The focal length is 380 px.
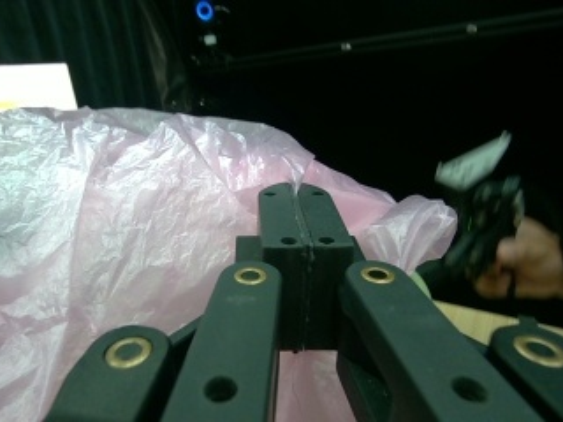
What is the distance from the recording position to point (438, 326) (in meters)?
0.062

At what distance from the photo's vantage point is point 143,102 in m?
2.321

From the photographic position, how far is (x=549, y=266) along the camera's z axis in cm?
41.0

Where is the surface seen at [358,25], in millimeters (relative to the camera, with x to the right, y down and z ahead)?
(203, -496, 1030)

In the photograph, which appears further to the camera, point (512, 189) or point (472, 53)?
point (472, 53)

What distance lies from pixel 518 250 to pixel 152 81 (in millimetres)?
2368

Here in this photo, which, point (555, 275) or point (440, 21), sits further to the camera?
point (440, 21)

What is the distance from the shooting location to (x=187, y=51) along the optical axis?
1.389m

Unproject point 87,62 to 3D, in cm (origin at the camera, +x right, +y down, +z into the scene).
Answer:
(-105.8, -80.8, 201.0)

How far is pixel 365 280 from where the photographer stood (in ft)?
0.247

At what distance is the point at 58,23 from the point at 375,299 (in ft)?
7.694

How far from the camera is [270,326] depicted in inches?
2.42

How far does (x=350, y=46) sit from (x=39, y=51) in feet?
5.306

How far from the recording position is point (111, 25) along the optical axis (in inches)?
82.48

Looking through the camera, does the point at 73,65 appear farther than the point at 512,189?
Yes

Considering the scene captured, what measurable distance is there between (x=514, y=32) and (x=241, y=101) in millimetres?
823

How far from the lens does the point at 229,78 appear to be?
1346mm
